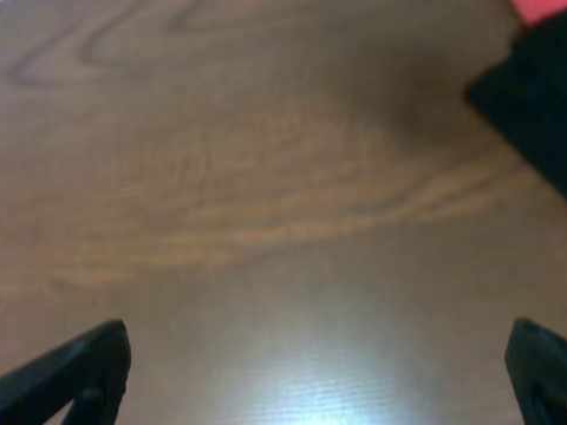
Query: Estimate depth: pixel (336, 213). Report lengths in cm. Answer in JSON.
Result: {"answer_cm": 32.8}
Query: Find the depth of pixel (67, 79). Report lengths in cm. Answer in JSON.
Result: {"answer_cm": 43.3}
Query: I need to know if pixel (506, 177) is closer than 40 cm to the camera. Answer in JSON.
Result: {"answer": true}
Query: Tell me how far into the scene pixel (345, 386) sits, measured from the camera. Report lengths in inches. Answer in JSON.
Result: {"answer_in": 11.9}
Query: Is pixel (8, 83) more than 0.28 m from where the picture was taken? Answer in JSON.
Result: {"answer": true}
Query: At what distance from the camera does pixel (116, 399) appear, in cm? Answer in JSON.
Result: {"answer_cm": 9.4}
